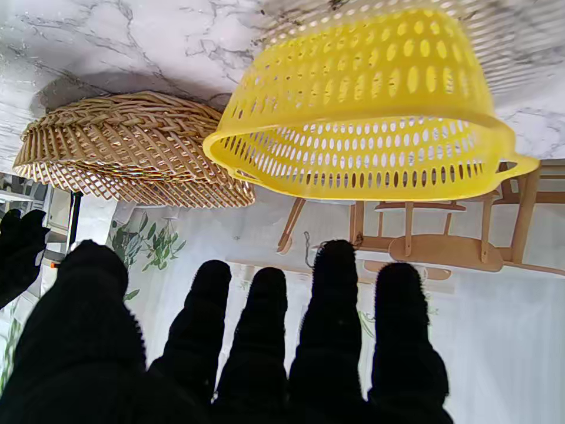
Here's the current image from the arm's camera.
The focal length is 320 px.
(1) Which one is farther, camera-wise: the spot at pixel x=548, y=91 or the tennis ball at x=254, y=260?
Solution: not in this picture
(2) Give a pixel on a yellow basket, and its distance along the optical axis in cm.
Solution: x=372, y=107, 13.6 cm
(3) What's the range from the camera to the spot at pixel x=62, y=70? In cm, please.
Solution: 25.0
